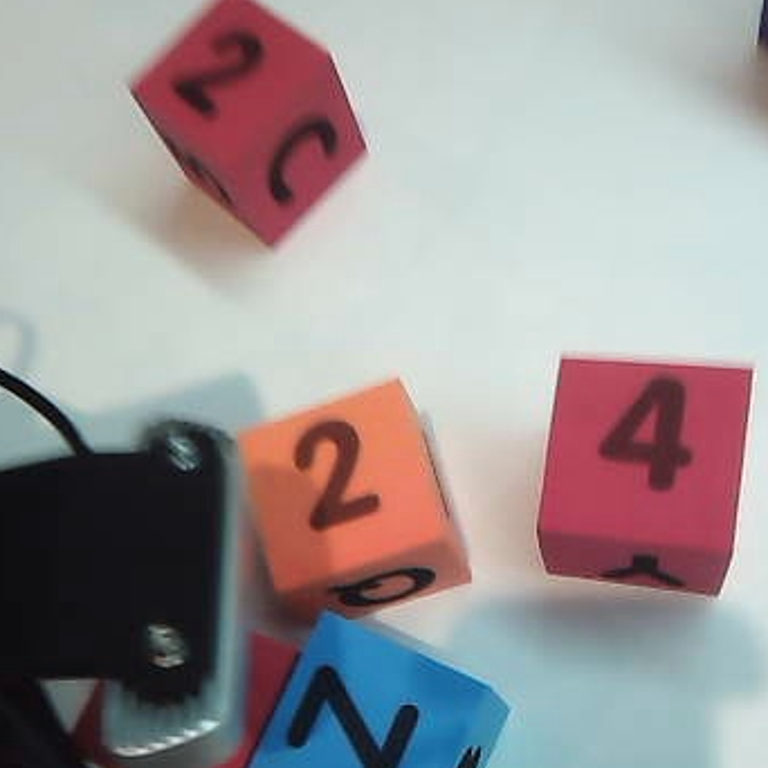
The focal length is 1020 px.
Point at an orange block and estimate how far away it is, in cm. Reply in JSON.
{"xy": [358, 533], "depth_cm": 27.9}
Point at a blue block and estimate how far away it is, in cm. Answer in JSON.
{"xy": [378, 742], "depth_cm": 26.2}
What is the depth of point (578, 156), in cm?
35.2
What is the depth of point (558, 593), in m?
0.312
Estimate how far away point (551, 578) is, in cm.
31.3
